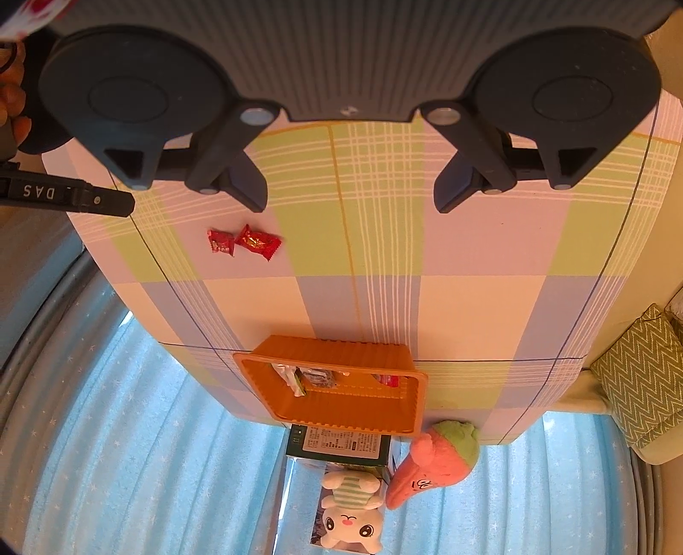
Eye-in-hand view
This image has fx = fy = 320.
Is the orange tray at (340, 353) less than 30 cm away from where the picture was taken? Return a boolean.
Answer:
false
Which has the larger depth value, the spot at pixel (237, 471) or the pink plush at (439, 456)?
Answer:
Probably the spot at pixel (237, 471).
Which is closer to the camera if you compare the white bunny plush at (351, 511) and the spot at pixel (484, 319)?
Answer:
The spot at pixel (484, 319) is in front.
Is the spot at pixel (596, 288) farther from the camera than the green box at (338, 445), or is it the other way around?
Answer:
Looks like the green box at (338, 445).
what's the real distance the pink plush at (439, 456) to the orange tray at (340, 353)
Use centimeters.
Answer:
Straight line: 33.2 cm.
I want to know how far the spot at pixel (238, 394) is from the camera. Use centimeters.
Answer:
69.3 cm or so.
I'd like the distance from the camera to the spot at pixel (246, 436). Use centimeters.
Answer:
87.1 cm, roughly.
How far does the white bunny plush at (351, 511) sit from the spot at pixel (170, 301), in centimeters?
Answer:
Close to 49.8 cm.
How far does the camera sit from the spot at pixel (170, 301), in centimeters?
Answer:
About 46.9 cm from the camera.
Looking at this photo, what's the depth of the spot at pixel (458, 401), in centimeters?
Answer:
It's 54.1 cm away.
